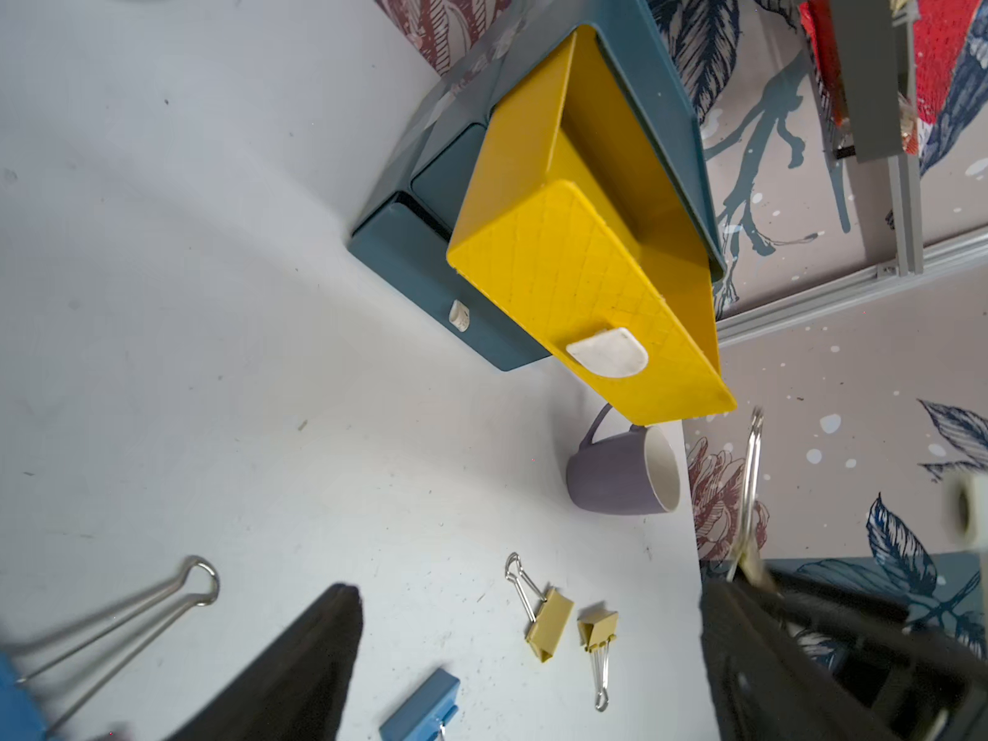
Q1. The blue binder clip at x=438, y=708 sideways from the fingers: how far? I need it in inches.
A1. Left: 2.4 inches

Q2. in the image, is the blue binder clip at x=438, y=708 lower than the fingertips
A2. Yes

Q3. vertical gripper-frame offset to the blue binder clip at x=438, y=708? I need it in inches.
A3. Down: 8.6 inches

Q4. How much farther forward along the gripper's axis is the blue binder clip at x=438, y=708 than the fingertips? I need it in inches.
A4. About 3.2 inches

